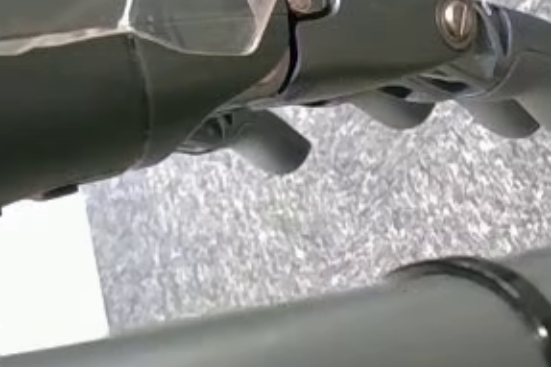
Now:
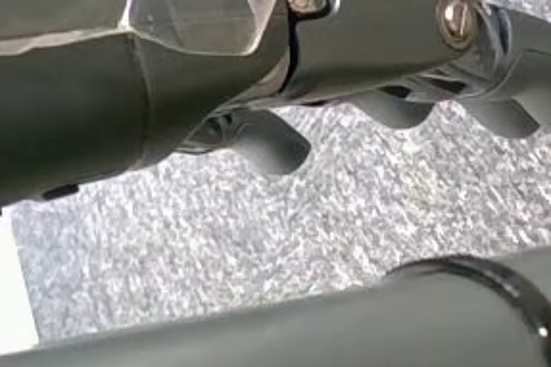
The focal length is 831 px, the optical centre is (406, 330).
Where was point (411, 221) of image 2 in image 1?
[484, 221]
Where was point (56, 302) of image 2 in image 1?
[126, 288]
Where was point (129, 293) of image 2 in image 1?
[197, 282]
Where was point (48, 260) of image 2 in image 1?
[120, 246]
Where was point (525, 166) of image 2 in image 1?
out of view
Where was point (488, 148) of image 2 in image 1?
out of view
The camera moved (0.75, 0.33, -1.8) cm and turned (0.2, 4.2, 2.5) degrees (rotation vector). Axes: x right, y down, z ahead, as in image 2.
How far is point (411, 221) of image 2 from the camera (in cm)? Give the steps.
Same point in image 1: (484, 221)
Lens distortion: small
Corrected for the turn = (484, 221) rotated by (-0.2, -4.2, -2.5) degrees = (418, 222)
Disparity in x = 418 - 411 = 7 px, too small to triangulate
Depth ≈ 80.2 cm
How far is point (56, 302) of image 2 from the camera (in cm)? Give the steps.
Same point in image 1: (126, 288)
Lens distortion: small
Corrected for the turn = (126, 288) rotated by (-0.2, -4.2, -2.5) degrees = (55, 304)
Disparity in y = 304 - 302 = 2 px, too small to triangulate
Depth ≈ 120.3 cm
